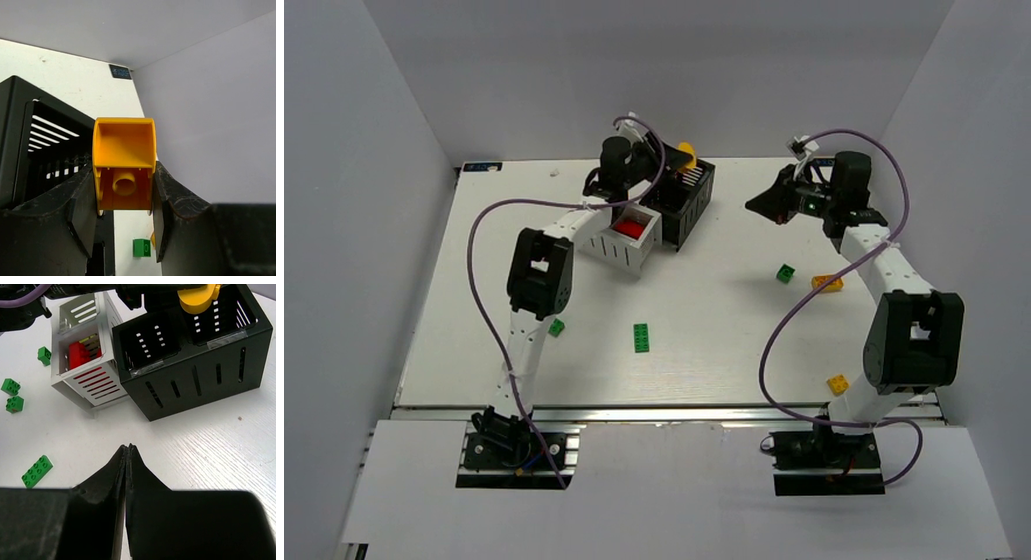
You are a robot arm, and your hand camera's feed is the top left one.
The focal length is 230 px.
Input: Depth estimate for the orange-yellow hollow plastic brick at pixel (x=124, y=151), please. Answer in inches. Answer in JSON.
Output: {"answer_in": 4.9}
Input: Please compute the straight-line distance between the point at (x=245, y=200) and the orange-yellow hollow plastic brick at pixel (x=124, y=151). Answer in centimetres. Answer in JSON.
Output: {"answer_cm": 62.1}
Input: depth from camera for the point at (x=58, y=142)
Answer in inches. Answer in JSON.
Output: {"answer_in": 8.6}
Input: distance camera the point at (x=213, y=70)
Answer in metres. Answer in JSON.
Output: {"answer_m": 0.610}
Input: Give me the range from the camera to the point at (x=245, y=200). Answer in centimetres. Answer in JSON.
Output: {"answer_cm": 63.5}
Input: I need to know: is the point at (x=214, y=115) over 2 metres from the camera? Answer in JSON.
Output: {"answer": false}
